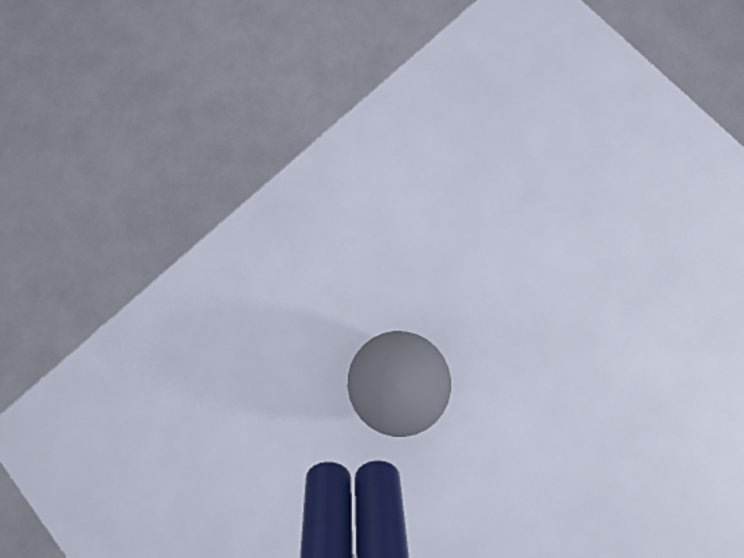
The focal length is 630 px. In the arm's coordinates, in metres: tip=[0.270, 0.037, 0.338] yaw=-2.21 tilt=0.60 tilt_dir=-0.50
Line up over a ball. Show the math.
Ball: at (399, 383)
Going straight down, the gripper lands at: (388, 403)
Error right in the picture ≈ 0.007 m
Error up in the picture ≈ 0.012 m
Picture right, in the arm's axes = (cos(yaw), sin(yaw)) = (cos(-2.21), sin(-2.21)) = (-0.597, -0.803)
Picture up, in the arm's axes = (-sin(yaw), cos(yaw)) = (0.803, -0.597)
Move = error right · picture right + error up · picture up = 0.007 · (-0.597, -0.803) + 0.012 · (0.803, -0.597) = (0.005, -0.013) m
New position = tip + move = (0.270, 0.037) + (0.005, -0.013) = (0.275, 0.024) m
Length of the move = √(0.005² + (-0.013)²) = 0.014 m
Lined up already (within 0.02 m)? 0.014 < 0.02, so yes
